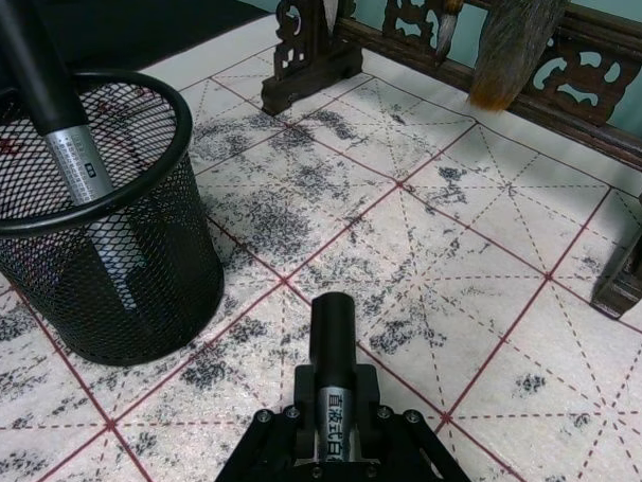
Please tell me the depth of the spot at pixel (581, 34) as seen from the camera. 0.19 metres, roughly.
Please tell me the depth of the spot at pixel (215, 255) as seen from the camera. 0.22 metres, roughly.
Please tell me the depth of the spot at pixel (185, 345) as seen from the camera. 0.19 metres, roughly.
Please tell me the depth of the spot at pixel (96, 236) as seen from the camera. 0.13 metres, roughly.
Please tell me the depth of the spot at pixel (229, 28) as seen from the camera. 0.41 metres, roughly.
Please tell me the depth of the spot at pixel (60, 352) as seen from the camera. 0.19 metres, roughly.
